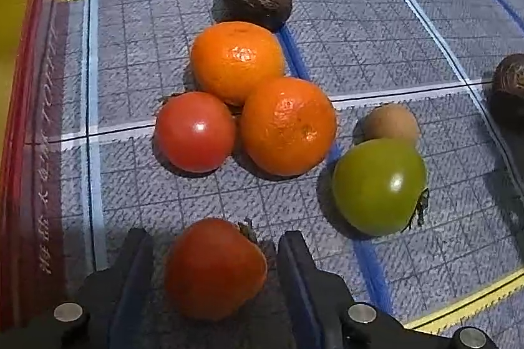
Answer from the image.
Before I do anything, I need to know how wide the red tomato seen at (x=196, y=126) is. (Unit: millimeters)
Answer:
about 30 millimeters
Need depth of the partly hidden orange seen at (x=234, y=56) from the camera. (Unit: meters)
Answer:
about 0.150 meters
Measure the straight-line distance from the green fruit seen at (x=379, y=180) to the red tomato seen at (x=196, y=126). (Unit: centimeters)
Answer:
about 6.8 centimeters
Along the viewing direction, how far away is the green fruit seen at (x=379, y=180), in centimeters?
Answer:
about 12.2 centimeters
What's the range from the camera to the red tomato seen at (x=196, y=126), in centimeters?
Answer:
about 13.9 centimeters
